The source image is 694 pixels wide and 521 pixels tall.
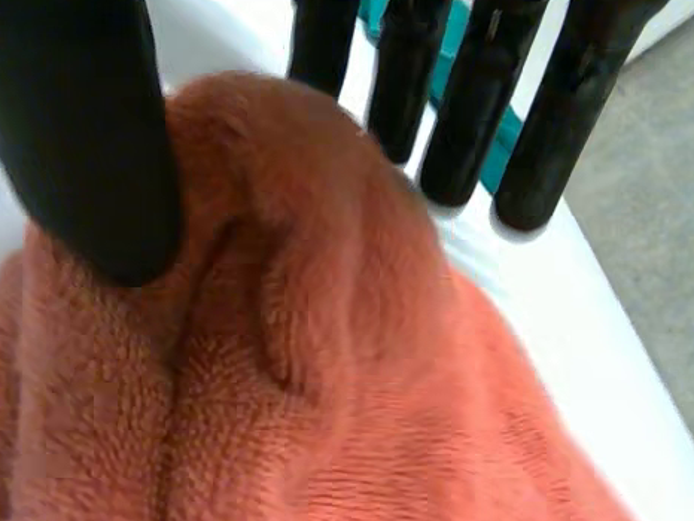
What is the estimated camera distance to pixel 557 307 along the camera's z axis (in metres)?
0.498

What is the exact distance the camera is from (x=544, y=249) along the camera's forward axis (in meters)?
0.574

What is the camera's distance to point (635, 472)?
0.416 m

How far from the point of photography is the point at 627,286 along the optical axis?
716 millimetres

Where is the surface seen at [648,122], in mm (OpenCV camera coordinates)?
(396, -181, 779)

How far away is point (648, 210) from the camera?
2.408 ft

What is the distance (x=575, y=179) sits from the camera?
0.826 meters

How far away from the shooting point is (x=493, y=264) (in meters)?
0.432

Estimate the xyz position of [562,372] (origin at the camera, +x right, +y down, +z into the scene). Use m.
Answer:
(0.150, 0.078, 0.414)

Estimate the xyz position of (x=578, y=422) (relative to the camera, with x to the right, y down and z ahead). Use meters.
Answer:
(0.151, 0.105, 0.387)

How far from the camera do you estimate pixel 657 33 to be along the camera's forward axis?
78.7 centimetres

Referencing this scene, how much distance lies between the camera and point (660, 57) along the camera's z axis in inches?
31.67

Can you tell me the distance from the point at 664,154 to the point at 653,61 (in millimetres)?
152
